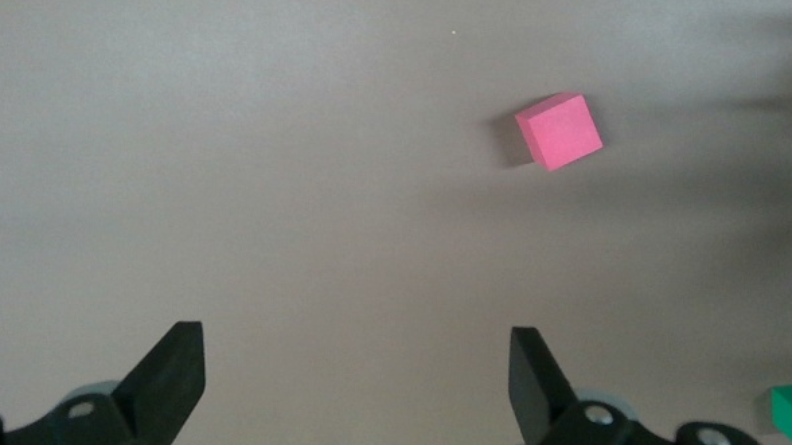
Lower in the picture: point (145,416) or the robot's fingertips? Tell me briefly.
Point (145,416) is lower in the picture.
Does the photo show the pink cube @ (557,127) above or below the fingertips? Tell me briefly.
The pink cube @ (557,127) appears above the fingertips in the photo.
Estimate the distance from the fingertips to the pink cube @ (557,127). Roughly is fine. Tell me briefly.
Close to 411 mm.
